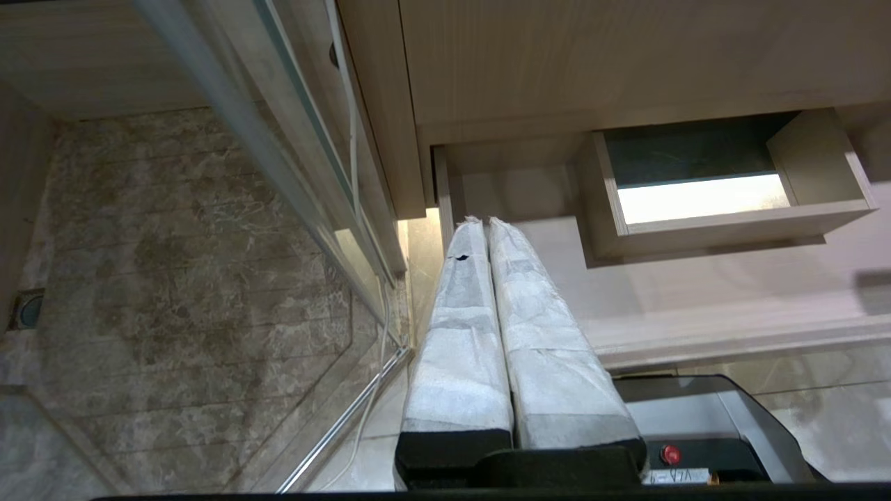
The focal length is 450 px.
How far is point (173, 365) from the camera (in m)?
0.96
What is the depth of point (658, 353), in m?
0.55
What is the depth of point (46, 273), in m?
1.05
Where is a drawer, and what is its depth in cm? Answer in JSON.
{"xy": [734, 183], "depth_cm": 84.3}
